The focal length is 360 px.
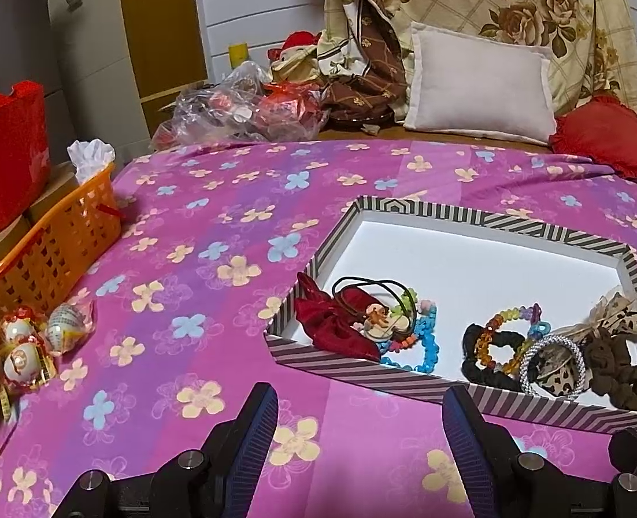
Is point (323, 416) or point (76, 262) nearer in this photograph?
point (323, 416)

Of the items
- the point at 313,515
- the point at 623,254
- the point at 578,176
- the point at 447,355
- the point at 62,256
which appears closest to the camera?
the point at 313,515

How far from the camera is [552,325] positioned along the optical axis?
10.47 inches

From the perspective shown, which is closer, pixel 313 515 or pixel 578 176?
pixel 313 515

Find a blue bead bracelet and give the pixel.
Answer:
(424, 337)

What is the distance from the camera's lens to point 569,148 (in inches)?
25.56

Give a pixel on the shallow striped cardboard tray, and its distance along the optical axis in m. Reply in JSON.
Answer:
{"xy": [479, 216], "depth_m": 0.364}

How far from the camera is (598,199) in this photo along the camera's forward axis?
0.449m

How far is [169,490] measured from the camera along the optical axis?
63 millimetres

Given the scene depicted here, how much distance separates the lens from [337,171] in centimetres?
56.1

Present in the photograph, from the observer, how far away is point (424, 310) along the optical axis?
28.9 cm

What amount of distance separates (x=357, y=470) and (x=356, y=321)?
0.117 meters

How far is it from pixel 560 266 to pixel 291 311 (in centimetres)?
28.9

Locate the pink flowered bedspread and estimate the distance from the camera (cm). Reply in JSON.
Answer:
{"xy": [178, 300], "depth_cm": 36.5}

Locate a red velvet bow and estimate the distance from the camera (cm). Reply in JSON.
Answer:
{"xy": [332, 323], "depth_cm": 25.1}

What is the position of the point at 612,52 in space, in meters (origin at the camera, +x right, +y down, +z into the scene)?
(0.790, -0.641, 0.622)

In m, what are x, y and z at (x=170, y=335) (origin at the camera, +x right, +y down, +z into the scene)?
(-0.147, 0.071, 0.325)

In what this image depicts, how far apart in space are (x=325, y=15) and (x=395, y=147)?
0.577 meters

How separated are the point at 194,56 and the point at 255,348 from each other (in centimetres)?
120.6

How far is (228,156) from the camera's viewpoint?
28.93 inches

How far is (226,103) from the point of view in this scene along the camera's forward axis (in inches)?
35.73
